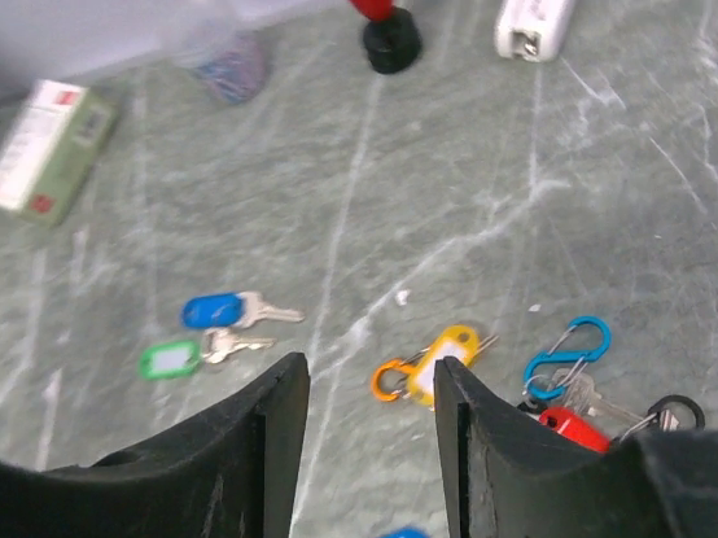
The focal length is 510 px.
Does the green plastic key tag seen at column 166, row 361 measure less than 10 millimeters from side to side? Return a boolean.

False

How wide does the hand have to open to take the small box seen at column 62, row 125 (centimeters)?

~6.7 centimeters.

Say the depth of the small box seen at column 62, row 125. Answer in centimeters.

~39.4 centimeters.

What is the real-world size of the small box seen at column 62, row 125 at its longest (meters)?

~0.112 meters.

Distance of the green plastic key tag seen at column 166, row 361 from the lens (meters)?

~0.337 meters.

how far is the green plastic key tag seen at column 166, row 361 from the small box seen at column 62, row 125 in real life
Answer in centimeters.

~21.5 centimeters.

